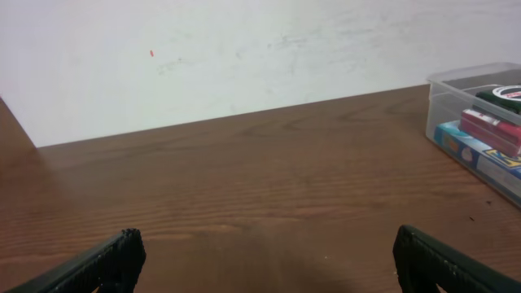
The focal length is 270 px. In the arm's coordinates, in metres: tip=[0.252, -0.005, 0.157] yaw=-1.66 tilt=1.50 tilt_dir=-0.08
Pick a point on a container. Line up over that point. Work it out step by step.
Container: pixel (475, 98)
Spot straight below the gripper: below the image
Gap right in the image ≈ 0.254 m
Gap up in the image ≈ 0.243 m
Image right, in the arm's axes = (cos(yaw), sin(yaw)) = (cos(-1.66), sin(-1.66)) = (-0.089, -0.996)
Image up, in the arm's axes = (-sin(yaw), cos(yaw)) = (0.996, -0.089)
Move = gap right * image right + gap up * image up = 0.254 * (-0.089, -0.996) + 0.243 * (0.996, -0.089) = (0.219, -0.275) m
Goal = tip + move = (0.252, -0.005) + (0.219, -0.275) = (0.471, -0.280) m
Length of the move = sqrt(0.219^2 + (-0.275)^2) = 0.352 m
Lined up before the move (within 0.02 m)? 0.352 >= 0.02, so no
